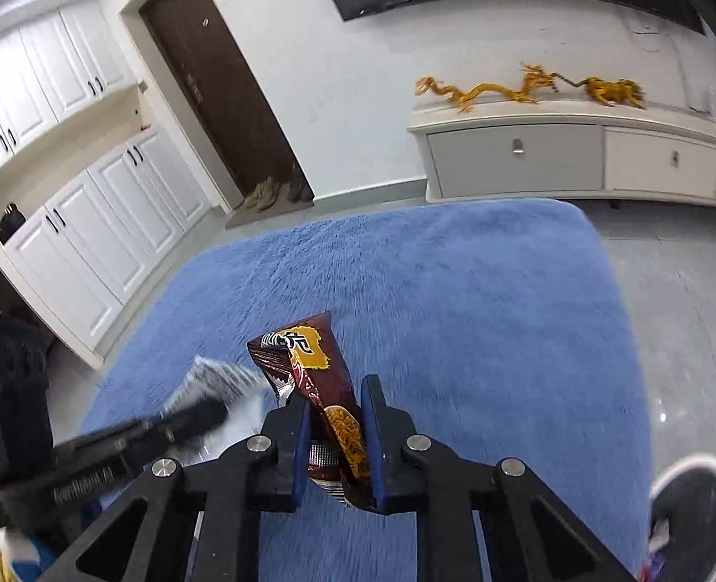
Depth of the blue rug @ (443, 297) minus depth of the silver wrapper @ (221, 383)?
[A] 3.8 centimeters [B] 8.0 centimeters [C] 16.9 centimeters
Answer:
[B] 8.0 centimeters
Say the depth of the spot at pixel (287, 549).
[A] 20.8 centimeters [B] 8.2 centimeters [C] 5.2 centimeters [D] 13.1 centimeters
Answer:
[D] 13.1 centimeters
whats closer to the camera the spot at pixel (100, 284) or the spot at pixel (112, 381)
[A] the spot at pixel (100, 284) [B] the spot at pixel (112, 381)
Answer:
[B] the spot at pixel (112, 381)
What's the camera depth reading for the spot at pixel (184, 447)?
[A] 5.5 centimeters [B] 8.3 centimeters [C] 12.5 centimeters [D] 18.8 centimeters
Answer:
[C] 12.5 centimeters
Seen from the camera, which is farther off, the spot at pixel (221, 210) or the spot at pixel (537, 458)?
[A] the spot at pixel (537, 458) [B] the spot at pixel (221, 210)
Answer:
[B] the spot at pixel (221, 210)
